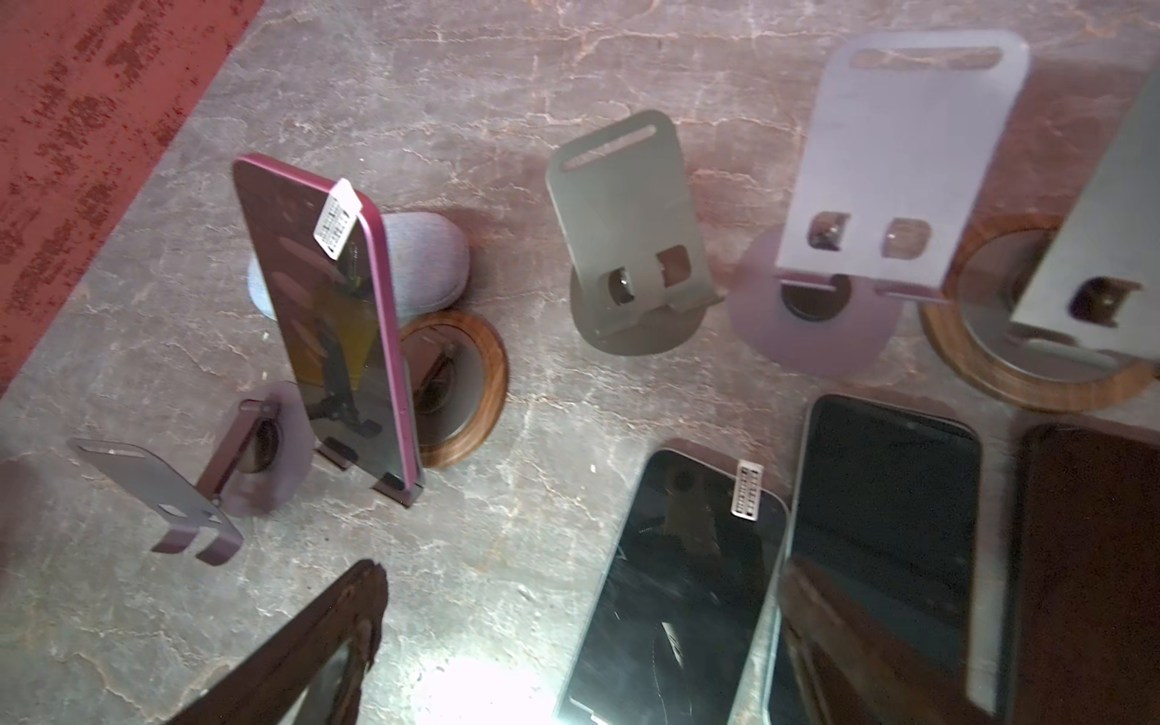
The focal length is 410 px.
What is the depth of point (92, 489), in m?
0.303
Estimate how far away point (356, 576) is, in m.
0.092
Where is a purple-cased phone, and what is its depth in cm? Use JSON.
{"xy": [332, 298], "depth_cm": 16.1}
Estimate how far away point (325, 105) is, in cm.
36.2
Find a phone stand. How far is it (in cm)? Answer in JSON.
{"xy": [904, 127], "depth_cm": 14.4}
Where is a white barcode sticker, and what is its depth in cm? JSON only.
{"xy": [340, 209], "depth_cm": 13.5}
